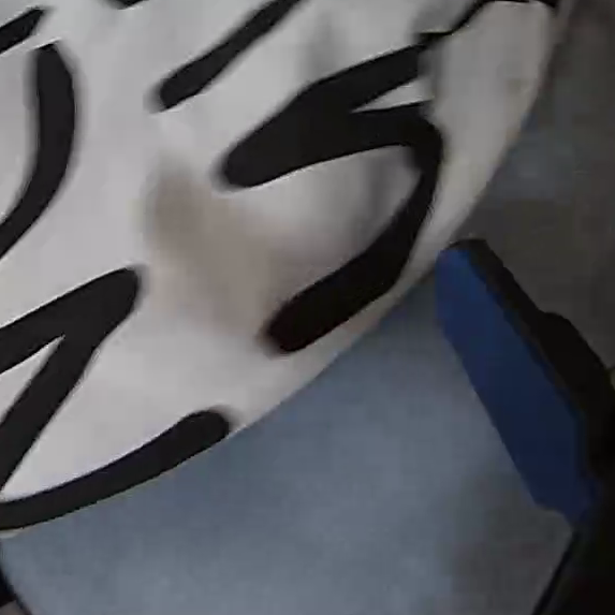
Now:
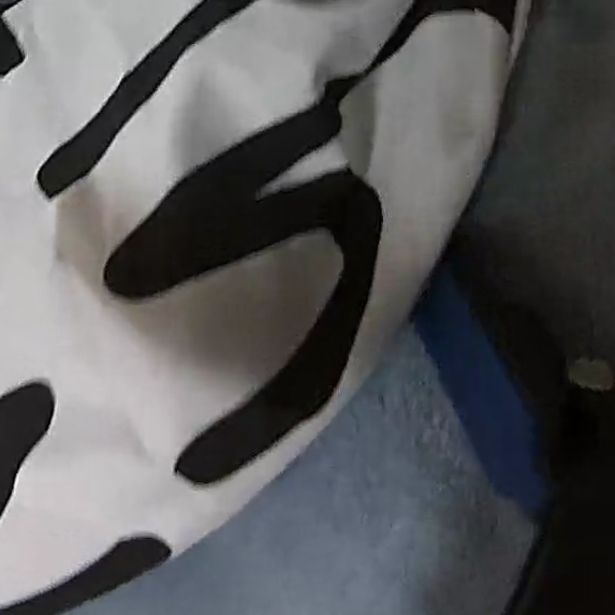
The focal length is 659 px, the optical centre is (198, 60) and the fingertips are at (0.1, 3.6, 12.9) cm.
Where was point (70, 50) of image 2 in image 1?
out of view
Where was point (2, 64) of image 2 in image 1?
out of view
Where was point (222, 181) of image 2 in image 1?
[329, 99]
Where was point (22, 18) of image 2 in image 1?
out of view
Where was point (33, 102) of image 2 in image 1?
[153, 31]
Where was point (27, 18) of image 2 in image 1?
out of view
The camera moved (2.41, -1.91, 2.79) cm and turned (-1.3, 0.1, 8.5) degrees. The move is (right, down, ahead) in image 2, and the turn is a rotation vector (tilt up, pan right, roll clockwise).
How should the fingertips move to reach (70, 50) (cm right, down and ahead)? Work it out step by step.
In image 1: out of view, so can't triangulate
Depth by eye: about 13.5 cm
Right of the camera = (x - centre x) * depth / focal length = (70 - 198) * 13.5 / 659 = -2.6 cm
Down from the camera = (y - centre y) * depth / focal length = (50 - 60) * 13.5 / 659 = -0.2 cm
From the fingertips = (right, down, depth) - fingertips = (-2.6, -0.2, 13.5) - (0.1, 3.6, 12.9) = (-2.7, -3.8, 0.6) cm
Between the fingers? no
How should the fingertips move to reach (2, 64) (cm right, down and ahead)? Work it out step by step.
In image 1: out of view, so can't triangulate
Depth by eye: about 14.5 cm
Right of the camera = (x - centre x) * depth / focal length = (2 - 198) * 14.5 / 659 = -4.3 cm
Down from the camera = (y - centre y) * depth / focal length = (64 - 60) * 14.5 / 659 = 0.1 cm
From the fingertips = (right, down, depth) - fingertips = (-4.3, 0.1, 14.5) - (0.1, 3.6, 12.9) = (-4.4, -3.5, 1.6) cm
Between the fingers? no
